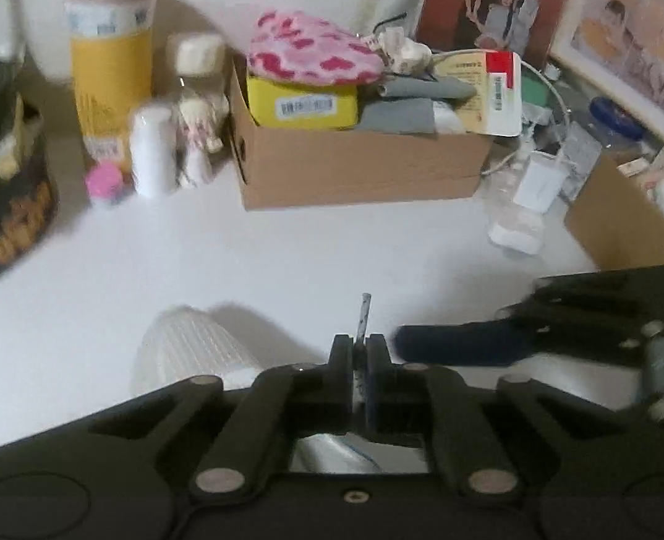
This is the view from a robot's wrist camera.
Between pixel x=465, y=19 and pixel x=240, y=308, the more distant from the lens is pixel x=465, y=19.
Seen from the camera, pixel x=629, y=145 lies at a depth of 510 millimetres.
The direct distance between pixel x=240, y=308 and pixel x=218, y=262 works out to 56 millimetres.
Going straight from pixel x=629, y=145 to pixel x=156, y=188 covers 593 millimetres.
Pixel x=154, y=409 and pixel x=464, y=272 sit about 423 millimetres from each other.
